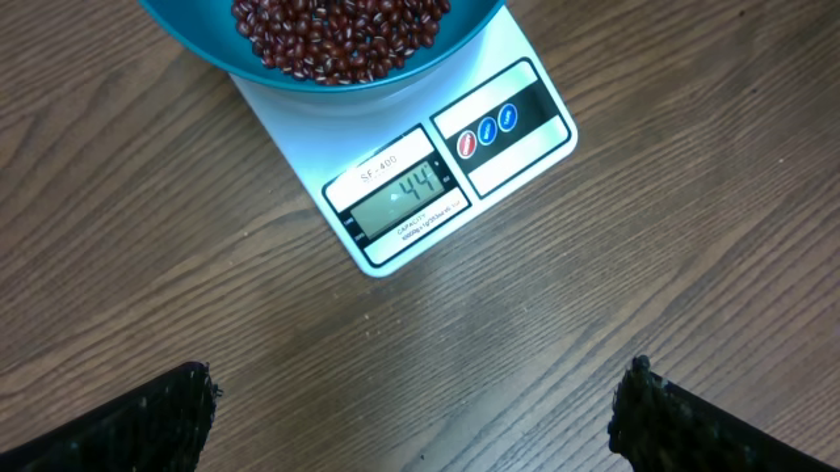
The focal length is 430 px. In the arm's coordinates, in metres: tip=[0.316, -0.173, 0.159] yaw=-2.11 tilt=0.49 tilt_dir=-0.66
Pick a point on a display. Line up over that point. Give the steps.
Display: pixel (410, 192)
Spot straight below the gripper: (402, 299)
Error right in the picture ≈ 0.003 m
Error up in the picture ≈ 0.063 m
Picture right, in the arm's axes = (cos(yaw), sin(yaw)) = (cos(-2.11), sin(-2.11)) = (-0.513, -0.858)
Picture up, in the arm's axes = (-sin(yaw), cos(yaw)) = (0.858, -0.513)
Move = error right × picture right + error up × picture up = 0.003 × (-0.513, -0.858) + 0.063 × (0.858, -0.513) = (0.053, -0.035) m
Goal = tip + move = (0.316, -0.173) + (0.053, -0.035) = (0.369, -0.208) m
Length of the move = √(0.053² + (-0.035)²) = 0.064 m
Already lined up (within 0.02 m)? 0.064 ≥ 0.02, so no
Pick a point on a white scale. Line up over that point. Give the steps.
White scale: pixel (410, 155)
Spot straight below the gripper: (402, 299)
Error right in the picture ≈ 0.003 m
Error up in the picture ≈ 0.085 m
Picture right, in the arm's axes = (cos(yaw), sin(yaw)) = (cos(-2.11), sin(-2.11)) = (-0.513, -0.858)
Picture up, in the arm's axes = (-sin(yaw), cos(yaw)) = (0.858, -0.513)
Move = error right × picture right + error up × picture up = 0.003 × (-0.513, -0.858) + 0.085 × (0.858, -0.513) = (0.071, -0.046) m
Goal = tip + move = (0.316, -0.173) + (0.071, -0.046) = (0.387, -0.219) m
Length of the move = √(0.071² + (-0.046)²) = 0.085 m
Already lined up (within 0.02 m)? 0.085 ≥ 0.02, so no
